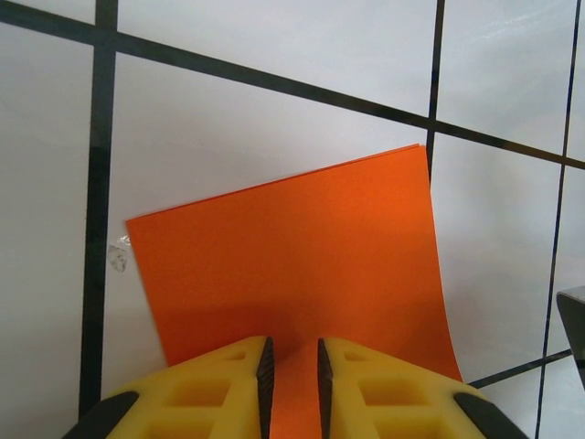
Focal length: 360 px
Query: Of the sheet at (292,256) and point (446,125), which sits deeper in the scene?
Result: point (446,125)
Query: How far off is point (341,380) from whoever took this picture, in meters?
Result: 0.069 meters
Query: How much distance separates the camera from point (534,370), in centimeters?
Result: 17.5 centimeters
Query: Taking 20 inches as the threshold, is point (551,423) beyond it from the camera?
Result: no
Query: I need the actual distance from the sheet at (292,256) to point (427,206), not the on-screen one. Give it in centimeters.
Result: 5.5 centimeters
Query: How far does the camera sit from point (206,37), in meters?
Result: 0.081 meters
